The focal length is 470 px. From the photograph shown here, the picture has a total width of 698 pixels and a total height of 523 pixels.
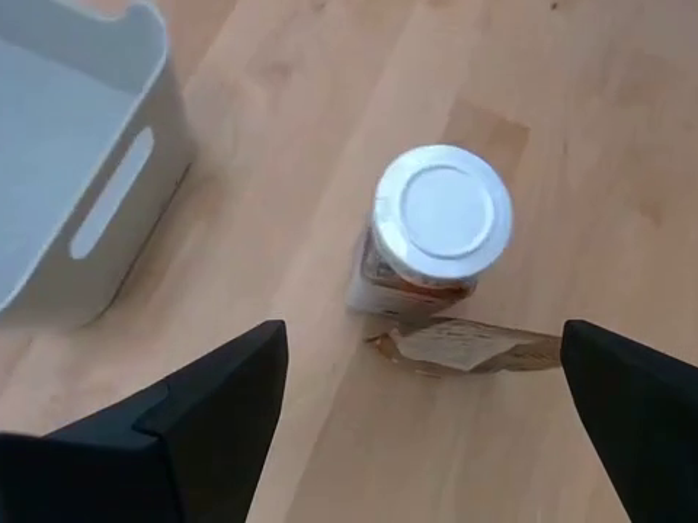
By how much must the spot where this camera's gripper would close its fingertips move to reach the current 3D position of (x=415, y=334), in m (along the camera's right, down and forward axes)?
(0.006, 0.006, 0.057)

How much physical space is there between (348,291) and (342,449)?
0.250 ft

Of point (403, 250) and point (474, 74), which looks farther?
point (474, 74)

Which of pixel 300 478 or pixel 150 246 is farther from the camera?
pixel 150 246

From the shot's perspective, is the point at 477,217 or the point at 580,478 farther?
the point at 580,478

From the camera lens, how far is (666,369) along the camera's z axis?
2.93 inches

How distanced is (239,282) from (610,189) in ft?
0.719

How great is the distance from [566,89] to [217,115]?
0.209m

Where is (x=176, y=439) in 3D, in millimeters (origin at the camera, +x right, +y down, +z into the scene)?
(-23, 23, 63)

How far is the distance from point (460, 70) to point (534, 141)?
0.062 metres

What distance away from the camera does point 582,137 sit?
0.277 meters

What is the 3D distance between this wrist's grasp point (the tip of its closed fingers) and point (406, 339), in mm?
68

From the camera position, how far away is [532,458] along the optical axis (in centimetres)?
23.1

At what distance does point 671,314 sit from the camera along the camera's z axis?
0.255 meters

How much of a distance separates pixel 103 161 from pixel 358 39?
0.174 m

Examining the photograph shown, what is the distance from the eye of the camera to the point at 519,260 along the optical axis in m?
0.256

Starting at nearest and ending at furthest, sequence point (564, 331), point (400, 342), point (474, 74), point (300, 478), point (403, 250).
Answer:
1. point (564, 331)
2. point (403, 250)
3. point (400, 342)
4. point (300, 478)
5. point (474, 74)

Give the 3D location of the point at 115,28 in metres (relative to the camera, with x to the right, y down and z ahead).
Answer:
(-0.097, -0.098, 0.203)

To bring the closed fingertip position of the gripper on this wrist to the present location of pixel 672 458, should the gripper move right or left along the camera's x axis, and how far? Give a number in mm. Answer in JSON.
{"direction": "right", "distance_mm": 32}

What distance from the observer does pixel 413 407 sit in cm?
23.3

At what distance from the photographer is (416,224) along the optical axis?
0.143 metres

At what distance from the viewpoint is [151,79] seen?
174 mm

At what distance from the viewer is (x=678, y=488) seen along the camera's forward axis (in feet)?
0.222

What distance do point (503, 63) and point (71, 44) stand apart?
0.234 m

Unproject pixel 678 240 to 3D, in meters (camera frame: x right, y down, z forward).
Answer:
(0.196, -0.013, 0.267)

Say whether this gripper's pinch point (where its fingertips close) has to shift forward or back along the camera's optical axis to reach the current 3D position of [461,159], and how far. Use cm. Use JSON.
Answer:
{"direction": "forward", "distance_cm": 4.1}

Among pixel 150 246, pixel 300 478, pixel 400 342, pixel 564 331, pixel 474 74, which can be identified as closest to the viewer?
pixel 564 331
